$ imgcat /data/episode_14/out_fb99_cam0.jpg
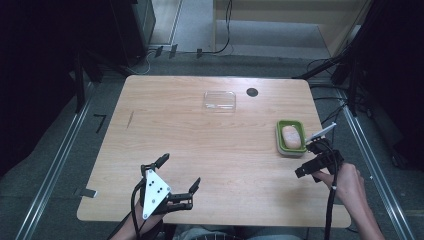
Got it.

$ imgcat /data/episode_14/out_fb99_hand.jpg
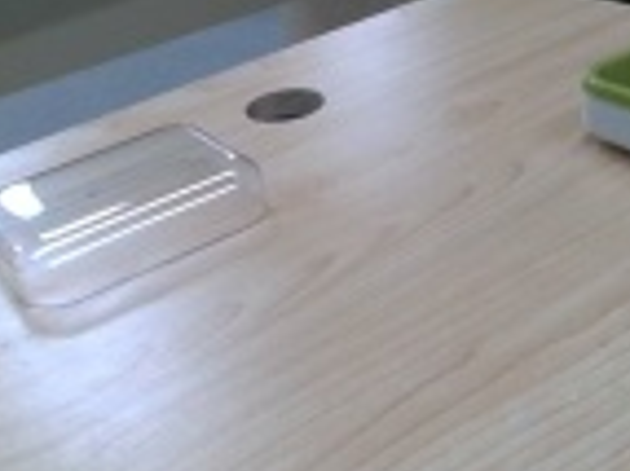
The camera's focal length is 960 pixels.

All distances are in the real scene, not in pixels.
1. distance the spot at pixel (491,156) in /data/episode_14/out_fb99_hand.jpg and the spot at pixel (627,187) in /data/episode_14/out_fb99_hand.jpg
About 7.3 cm, straight-line.
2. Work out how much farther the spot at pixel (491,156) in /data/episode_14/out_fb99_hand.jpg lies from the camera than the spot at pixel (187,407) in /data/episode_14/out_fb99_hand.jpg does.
by 12.7 cm
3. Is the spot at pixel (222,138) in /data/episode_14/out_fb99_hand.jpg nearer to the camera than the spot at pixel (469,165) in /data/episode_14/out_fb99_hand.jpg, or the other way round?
The spot at pixel (469,165) in /data/episode_14/out_fb99_hand.jpg, by the look of it.
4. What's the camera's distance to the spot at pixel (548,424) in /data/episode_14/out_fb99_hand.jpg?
Close to 33.1 cm.
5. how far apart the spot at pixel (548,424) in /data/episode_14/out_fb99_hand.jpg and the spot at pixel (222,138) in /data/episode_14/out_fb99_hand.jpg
Roughly 29.7 cm in a straight line.
